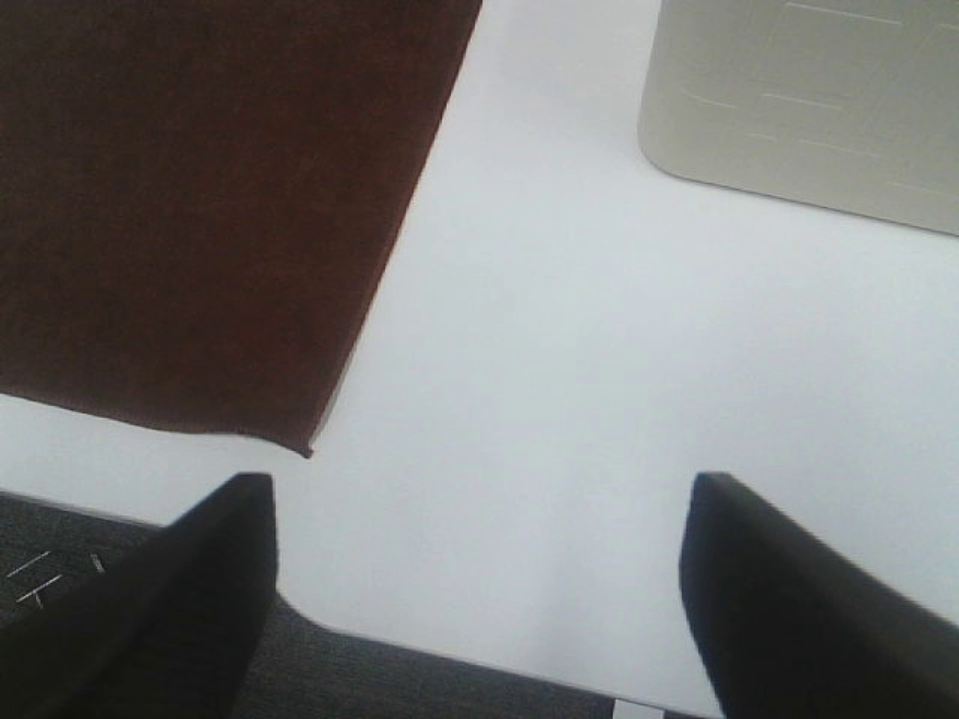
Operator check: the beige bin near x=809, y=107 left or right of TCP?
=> right
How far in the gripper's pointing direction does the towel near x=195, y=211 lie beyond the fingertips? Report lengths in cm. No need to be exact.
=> 31 cm
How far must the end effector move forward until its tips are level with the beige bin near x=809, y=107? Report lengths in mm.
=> 252 mm
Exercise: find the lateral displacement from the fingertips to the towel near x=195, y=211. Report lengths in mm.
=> 148 mm left
